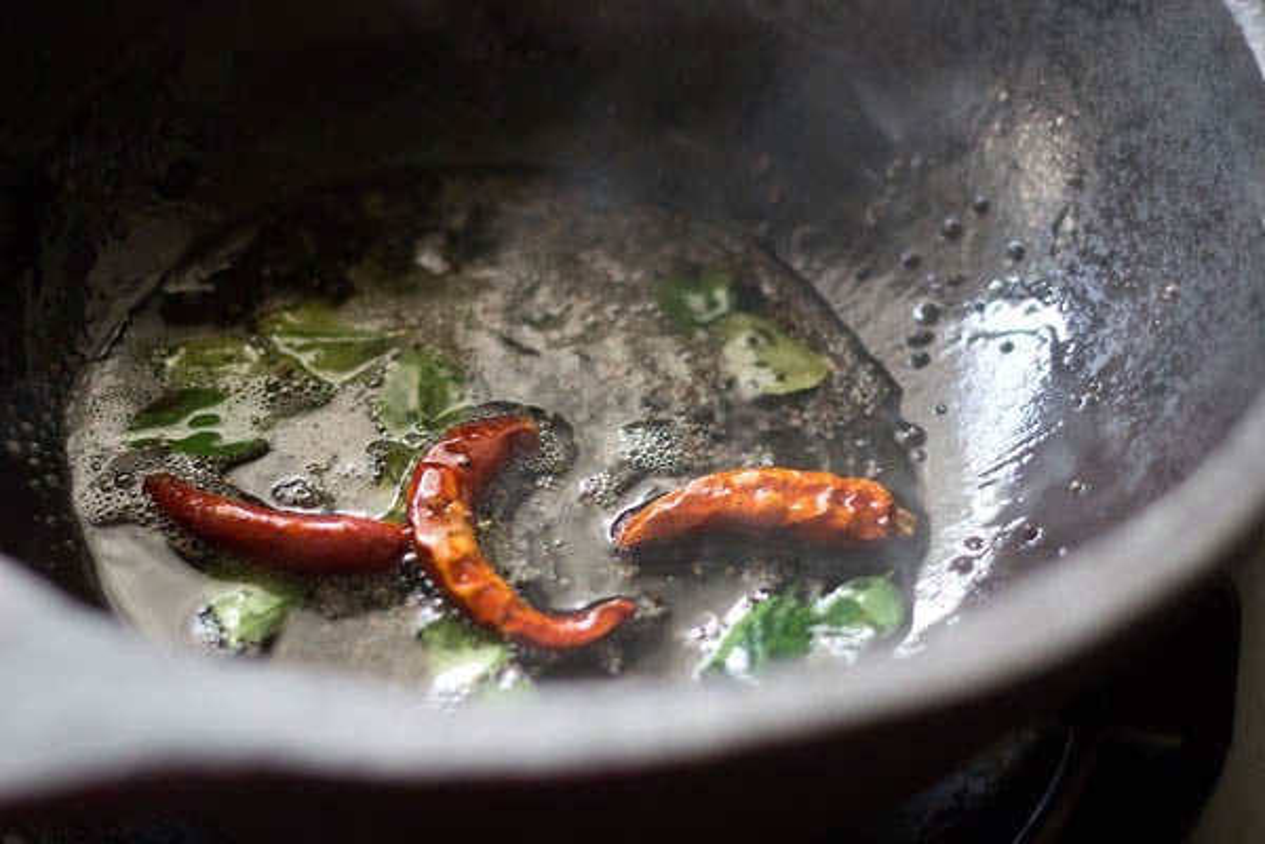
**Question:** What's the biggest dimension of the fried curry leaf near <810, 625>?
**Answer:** about 3.5 cm

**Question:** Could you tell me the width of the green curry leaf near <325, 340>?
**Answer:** about 1.3 cm

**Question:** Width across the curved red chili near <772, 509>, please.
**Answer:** about 1.1 cm

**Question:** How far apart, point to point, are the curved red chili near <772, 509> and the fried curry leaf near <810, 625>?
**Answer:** about 2.3 cm

